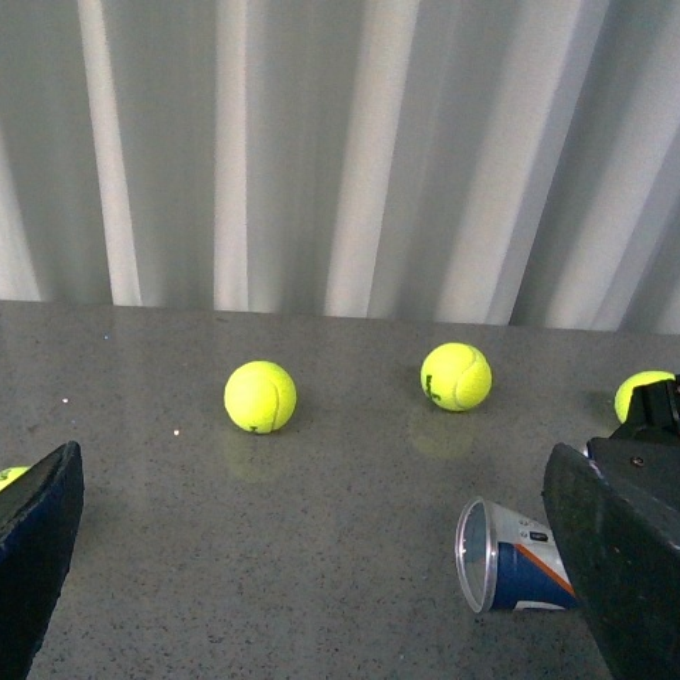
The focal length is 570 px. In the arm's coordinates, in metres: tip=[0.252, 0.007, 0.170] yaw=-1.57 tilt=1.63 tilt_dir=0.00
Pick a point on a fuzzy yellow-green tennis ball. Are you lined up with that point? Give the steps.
Fuzzy yellow-green tennis ball: pixel (259, 395)
Where the gripper would land if it went straight down: below the picture
Offset right in the picture ≈ 0.001 m
Offset up in the picture ≈ 0.356 m
Picture right, in the arm's axes = (cos(yaw), sin(yaw)) = (cos(-1.57), sin(-1.57)) = (0.001, -1.000)
Picture up, in the arm's axes = (-sin(yaw), cos(yaw)) = (1.000, 0.001)
Move = offset right × picture right + offset up × picture up = 0.001 × (0.001, -1.000) + 0.356 × (1.000, 0.001) = (0.356, -0.001) m
New position = tip + move = (0.252, 0.007) + (0.356, -0.001) = (0.608, 0.006) m
Distance to move = √(0.356² + (-0.001)²) = 0.356 m
Lined up (within 0.02 m)? 0.356 ≥ 0.02, so no
